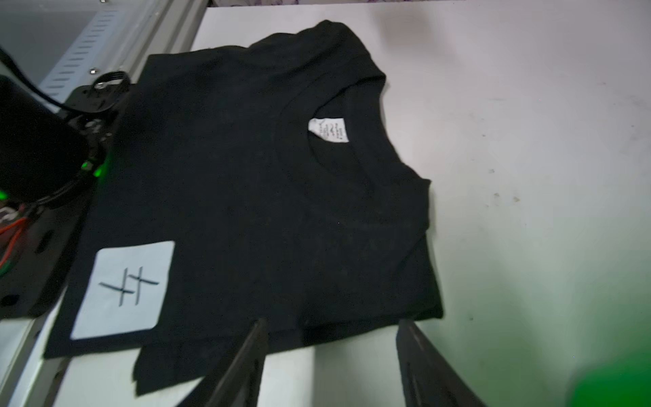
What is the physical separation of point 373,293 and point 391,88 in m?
0.189

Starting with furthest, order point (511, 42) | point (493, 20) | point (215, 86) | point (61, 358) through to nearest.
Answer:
point (493, 20), point (511, 42), point (215, 86), point (61, 358)

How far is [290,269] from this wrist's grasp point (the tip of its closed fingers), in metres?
0.052

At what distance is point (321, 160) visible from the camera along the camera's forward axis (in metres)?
0.175

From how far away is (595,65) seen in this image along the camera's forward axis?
24.5cm

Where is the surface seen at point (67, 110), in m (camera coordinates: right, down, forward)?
(-0.221, -0.072, 0.193)

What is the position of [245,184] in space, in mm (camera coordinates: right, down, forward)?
(-61, -12, 168)

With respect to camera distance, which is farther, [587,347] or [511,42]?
[511,42]

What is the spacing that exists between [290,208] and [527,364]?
16.5 cm

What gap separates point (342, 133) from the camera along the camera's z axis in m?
0.191

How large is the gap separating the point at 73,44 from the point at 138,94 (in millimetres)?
167

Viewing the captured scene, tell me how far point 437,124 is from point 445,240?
0.105 m

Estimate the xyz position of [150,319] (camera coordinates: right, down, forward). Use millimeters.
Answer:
(-103, 63, 132)

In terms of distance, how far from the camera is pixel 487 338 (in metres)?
0.135

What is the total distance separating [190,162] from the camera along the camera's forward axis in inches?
6.98

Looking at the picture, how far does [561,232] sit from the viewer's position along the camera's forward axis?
164 mm

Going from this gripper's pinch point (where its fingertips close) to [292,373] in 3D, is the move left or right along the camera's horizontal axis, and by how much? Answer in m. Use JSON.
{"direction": "left", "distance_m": 0.021}

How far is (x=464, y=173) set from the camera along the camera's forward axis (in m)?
0.186

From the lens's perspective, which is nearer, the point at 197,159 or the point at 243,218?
the point at 243,218

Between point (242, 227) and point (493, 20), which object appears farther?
point (493, 20)

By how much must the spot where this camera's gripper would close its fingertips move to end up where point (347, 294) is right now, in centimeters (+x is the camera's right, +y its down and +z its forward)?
(1.1, -0.1, 3.7)

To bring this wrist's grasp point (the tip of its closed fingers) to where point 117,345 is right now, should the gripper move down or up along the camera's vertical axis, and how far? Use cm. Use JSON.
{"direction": "down", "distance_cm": 2.4}

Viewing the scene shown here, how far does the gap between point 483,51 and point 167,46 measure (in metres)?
0.369

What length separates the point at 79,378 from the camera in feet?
0.427

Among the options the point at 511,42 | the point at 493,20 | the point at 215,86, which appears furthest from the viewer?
the point at 493,20

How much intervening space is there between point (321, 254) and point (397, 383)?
78mm

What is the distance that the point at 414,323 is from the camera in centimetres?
8.7
